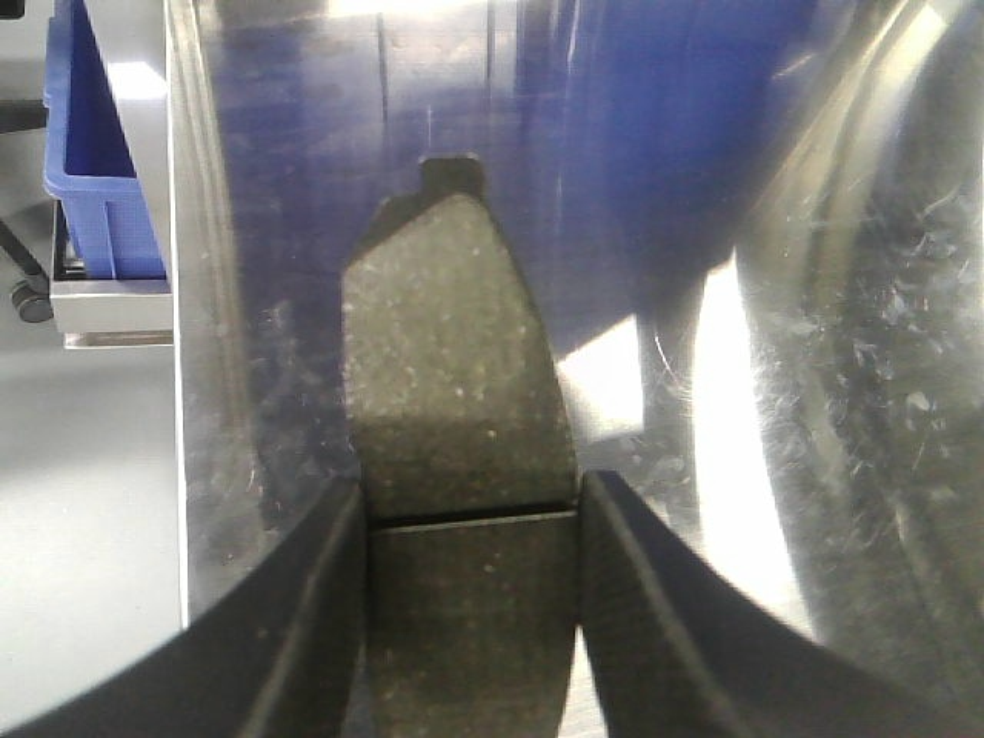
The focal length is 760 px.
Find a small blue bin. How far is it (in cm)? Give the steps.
Location: (80, 145)
Endpoints: (47, 39), (121, 278)
Span in pixels = √((121 - 47)² + (278 - 39)²) = 250 px
Actual span ≈ 28.9 cm
Depth = focal length × actual span / span in pixels = 760 × 28.9 / 250 = 87.9 cm
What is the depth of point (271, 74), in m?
0.408
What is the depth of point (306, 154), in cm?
38.1
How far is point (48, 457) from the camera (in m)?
1.082
